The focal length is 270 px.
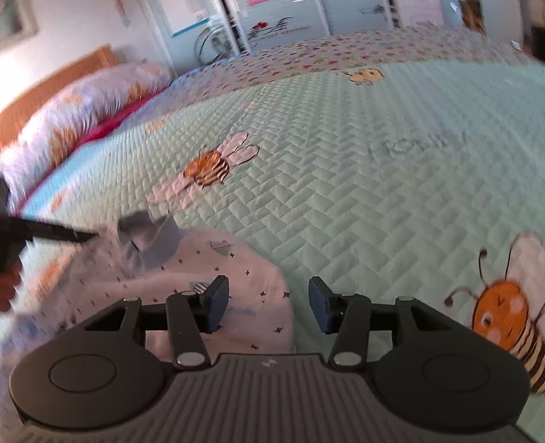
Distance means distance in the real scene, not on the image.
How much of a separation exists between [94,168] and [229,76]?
59.6cm

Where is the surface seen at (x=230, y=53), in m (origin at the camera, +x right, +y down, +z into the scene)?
(-0.362, -1.440, 1.949)

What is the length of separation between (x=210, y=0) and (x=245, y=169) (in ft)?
7.25

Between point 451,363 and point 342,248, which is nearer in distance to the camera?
point 451,363

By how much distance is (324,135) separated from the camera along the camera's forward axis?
32.5 cm

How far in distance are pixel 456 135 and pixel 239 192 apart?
0.26 meters

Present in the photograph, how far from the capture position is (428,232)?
17.4 centimetres

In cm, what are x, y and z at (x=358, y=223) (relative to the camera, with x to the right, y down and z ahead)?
(6.8, 0.2, 20.4)

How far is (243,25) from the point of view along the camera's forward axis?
1.74 m

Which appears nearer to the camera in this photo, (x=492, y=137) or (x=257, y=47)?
(x=492, y=137)

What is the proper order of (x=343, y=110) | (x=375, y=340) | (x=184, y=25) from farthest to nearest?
(x=184, y=25)
(x=343, y=110)
(x=375, y=340)

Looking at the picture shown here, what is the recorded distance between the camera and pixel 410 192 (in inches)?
8.21

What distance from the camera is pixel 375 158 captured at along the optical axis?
259mm

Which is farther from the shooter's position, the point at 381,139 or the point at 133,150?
the point at 133,150

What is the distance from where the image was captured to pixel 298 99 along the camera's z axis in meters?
0.46

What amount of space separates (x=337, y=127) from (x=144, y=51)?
2.32m

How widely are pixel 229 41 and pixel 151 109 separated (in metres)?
1.36

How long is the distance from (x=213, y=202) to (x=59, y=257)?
0.32m

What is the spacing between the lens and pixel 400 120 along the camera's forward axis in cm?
30.2

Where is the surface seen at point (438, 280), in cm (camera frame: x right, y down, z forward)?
(10.8, 3.8, 14.6)

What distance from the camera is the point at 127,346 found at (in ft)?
0.18

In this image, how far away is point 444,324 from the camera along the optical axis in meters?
0.06

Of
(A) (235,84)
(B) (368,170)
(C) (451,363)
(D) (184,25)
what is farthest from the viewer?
(D) (184,25)
